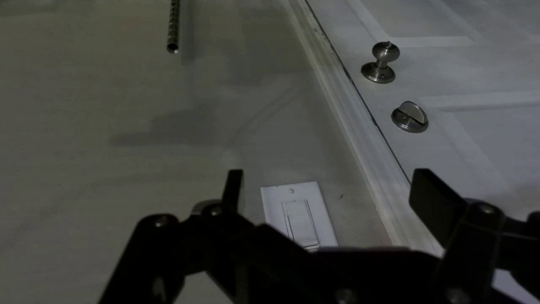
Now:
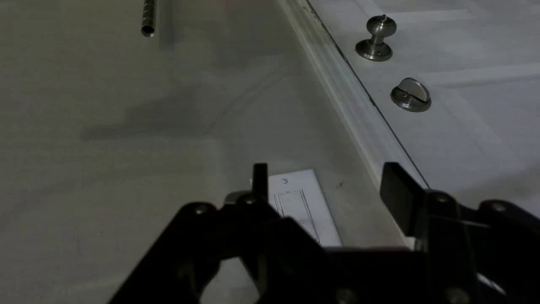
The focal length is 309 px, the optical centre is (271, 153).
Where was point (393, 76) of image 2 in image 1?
[394, 98]
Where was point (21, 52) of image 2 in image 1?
[58, 62]
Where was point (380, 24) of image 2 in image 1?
[385, 50]
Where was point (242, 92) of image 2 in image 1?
[255, 108]
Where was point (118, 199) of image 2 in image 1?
[144, 200]
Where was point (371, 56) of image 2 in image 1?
[375, 79]
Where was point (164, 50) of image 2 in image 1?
[185, 65]
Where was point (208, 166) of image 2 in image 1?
[223, 174]
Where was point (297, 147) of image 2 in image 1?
[304, 161]
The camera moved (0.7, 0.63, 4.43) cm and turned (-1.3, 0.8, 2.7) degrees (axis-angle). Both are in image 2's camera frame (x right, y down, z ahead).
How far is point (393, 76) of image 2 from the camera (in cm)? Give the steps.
In image 1: (394, 98)
Lens distortion: small
Without the rotation = (394, 98) rotated by (1.3, -0.8, -2.7) degrees = (387, 85)
Disparity in y = 85 − 76 = 9 px, too small to triangulate
Estimated depth ≈ 53.2 cm
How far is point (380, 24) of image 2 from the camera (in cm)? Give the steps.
In image 1: (385, 50)
Lens distortion: small
Without the rotation = (385, 50) rotated by (1.3, -0.8, -2.7) degrees = (376, 37)
Disparity in y = 37 − 24 = 13 px
Pixels from centre = 37 − 153 = -116 px
Depth = (focal length × move down − pixels from centre × move ahead) ÷ disparity = (309 × 0.63 − (-116) × 4.43) ÷ 13 = (194.67 − (-513.88)) ÷ 13 = 708.55 ÷ 13 = 54.5 cm
